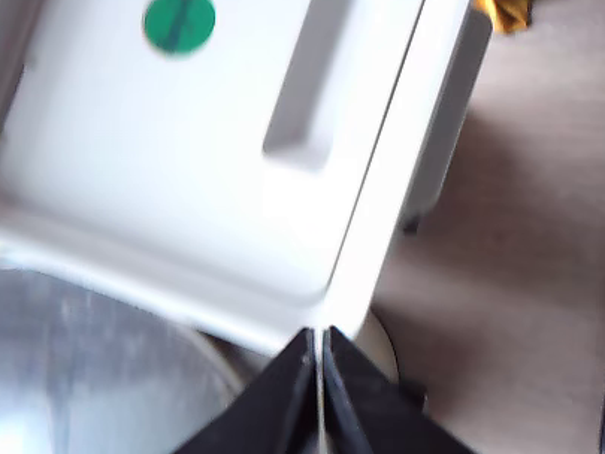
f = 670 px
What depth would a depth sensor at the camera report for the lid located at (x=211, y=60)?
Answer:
It's about 29.9 cm away.
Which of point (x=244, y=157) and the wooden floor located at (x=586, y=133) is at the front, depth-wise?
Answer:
Looks like point (x=244, y=157).
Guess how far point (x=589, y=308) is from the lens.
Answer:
85.7 cm.
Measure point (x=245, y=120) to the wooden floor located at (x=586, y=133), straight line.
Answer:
roughly 70.8 cm
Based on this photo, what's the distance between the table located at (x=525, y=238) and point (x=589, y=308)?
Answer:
11.6 cm
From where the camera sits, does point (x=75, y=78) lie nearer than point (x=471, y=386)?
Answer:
yep
